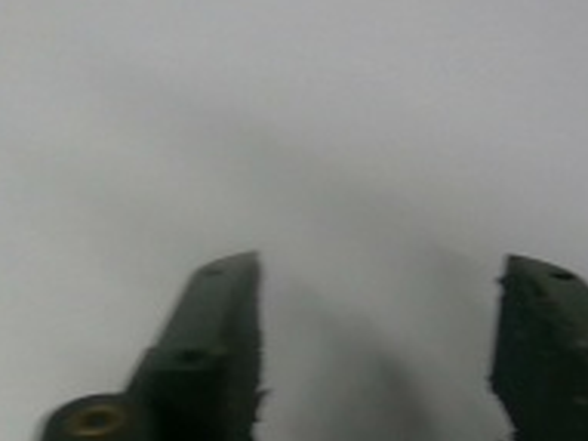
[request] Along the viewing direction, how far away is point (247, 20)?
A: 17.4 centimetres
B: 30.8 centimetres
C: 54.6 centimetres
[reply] A: 17.4 centimetres
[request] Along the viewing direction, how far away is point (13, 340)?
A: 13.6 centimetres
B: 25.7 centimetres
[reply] A: 13.6 centimetres
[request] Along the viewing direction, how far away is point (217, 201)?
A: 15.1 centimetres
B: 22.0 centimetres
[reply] A: 15.1 centimetres
